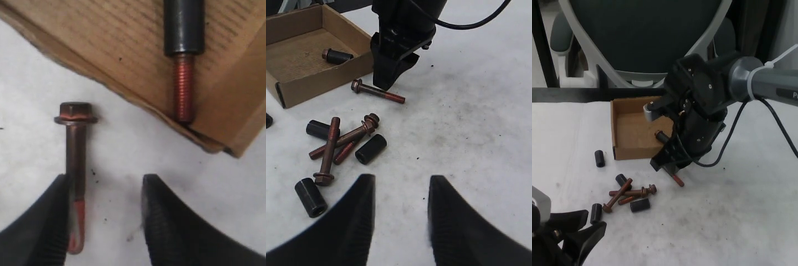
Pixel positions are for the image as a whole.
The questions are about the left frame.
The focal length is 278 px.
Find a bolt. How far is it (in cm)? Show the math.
Location: (74, 164)
Edges: (75, 102), (75, 254)
Size in pixels = 254 - 102 = 152 px
Real size ≈ 7.5 cm
Depth = focal length × real size / size in pixels = 278 × 7.5 / 152 = 13.7 cm
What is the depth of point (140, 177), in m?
0.141
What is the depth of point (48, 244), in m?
0.074
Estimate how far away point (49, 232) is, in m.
0.076
